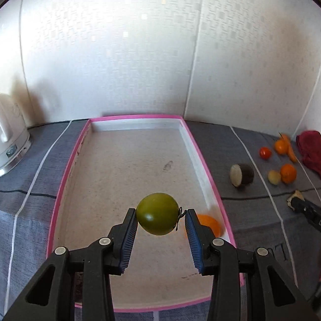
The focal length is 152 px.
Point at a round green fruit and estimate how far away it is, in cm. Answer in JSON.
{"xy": [157, 214], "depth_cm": 10.1}
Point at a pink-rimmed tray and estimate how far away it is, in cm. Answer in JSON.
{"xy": [137, 116], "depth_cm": 28.4}
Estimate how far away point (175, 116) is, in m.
0.291
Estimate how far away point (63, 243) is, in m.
0.135
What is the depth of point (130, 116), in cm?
28.2
